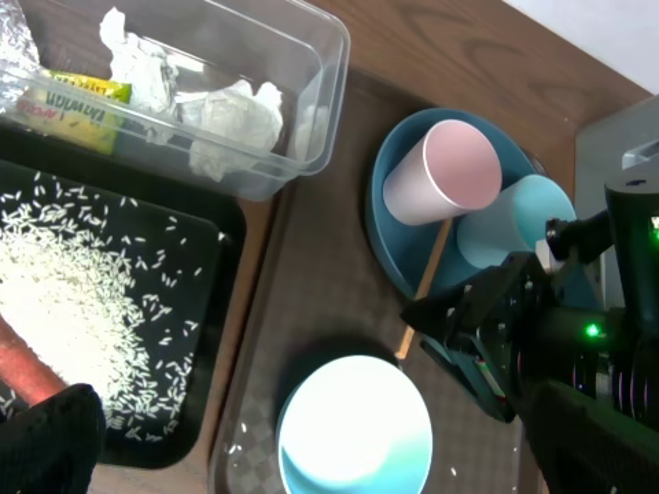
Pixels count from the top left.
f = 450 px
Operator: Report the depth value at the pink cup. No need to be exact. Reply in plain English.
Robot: 35 centimeters from the camera.
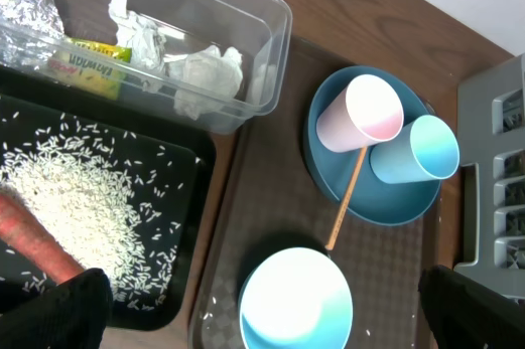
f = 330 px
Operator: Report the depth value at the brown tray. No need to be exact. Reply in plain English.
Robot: 38 centimeters from the camera.
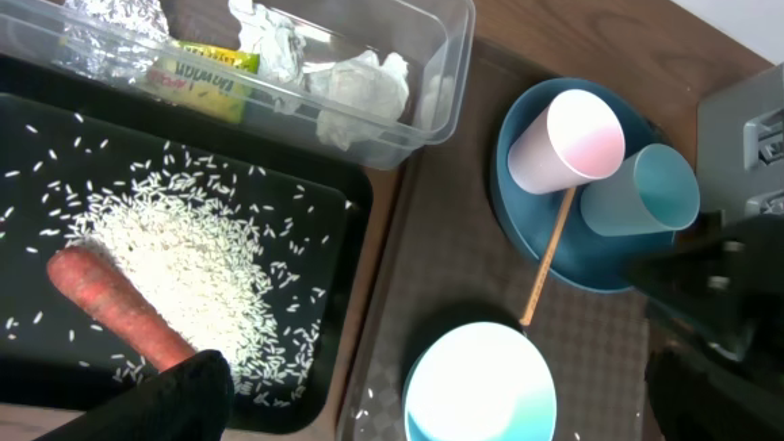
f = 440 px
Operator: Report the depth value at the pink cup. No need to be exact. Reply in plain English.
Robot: 35 centimeters from the camera.
